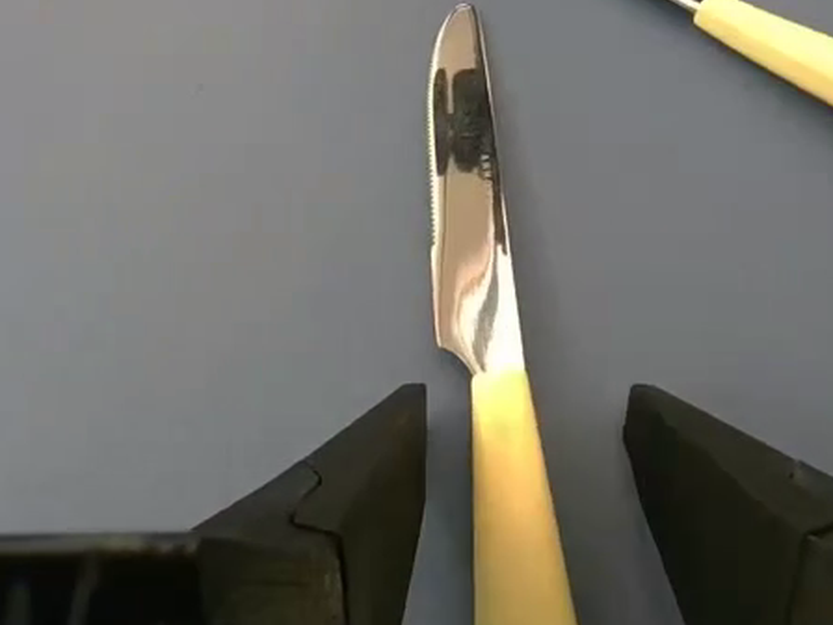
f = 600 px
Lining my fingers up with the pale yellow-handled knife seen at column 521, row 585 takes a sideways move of 0.4 centimetres to the left.
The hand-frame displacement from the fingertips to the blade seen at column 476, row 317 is 1.0 centimetres to the left, 1.7 centimetres up and 0.2 centimetres forward.
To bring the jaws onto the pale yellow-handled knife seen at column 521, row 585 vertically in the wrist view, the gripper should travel 0.9 centimetres down.
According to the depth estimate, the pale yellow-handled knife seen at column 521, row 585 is 8.3 centimetres from the camera.
